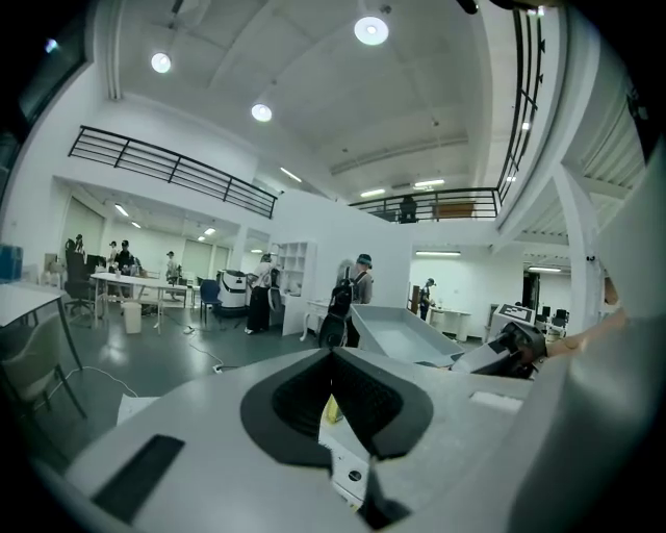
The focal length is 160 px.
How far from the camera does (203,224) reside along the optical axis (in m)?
3.811

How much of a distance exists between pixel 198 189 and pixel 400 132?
19.957ft

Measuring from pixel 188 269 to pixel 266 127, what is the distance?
22.790 feet

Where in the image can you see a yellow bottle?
[331, 409]

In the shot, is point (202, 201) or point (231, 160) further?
point (231, 160)

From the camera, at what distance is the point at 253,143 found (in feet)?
12.338

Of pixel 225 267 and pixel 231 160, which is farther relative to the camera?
pixel 225 267

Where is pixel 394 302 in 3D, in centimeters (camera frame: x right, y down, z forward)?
(95.5, 51.2, 228.9)

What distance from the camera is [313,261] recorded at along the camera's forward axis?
330.1 centimetres

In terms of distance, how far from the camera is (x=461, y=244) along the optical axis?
10.371 feet

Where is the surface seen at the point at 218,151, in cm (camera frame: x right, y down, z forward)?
(-315.9, -325.7, 319.9)

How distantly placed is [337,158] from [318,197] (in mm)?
3380

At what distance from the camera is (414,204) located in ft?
13.131

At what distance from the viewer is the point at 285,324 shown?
9.445ft

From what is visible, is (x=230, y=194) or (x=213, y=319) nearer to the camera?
(x=213, y=319)

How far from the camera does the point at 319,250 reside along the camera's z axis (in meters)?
3.266

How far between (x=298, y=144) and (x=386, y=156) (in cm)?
318.5

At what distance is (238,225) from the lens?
12.688 ft
